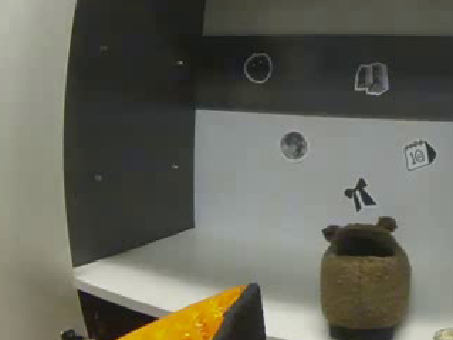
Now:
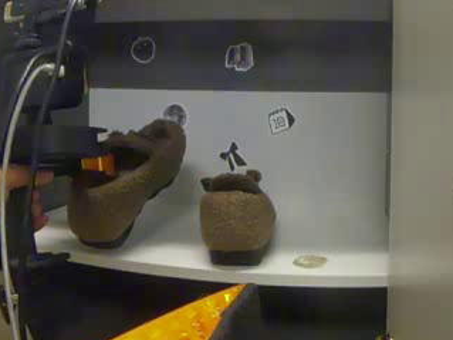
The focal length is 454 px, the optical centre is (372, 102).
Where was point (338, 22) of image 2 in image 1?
out of view
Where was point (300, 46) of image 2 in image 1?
[445, 66]
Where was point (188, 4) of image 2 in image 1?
[310, 16]
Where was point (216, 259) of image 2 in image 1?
[338, 334]
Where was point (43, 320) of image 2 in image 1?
out of view
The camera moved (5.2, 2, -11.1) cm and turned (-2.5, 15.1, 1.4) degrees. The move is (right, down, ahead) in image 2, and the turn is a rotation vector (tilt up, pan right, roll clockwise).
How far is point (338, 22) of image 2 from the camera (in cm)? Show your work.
Match in image 1: out of view, so can't triangulate
Estimated depth ≈ 71.6 cm
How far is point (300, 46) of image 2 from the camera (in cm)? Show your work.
Match in image 1: (445, 66)
Lens distortion: too large to triangulate
Estimated depth ≈ 71.1 cm
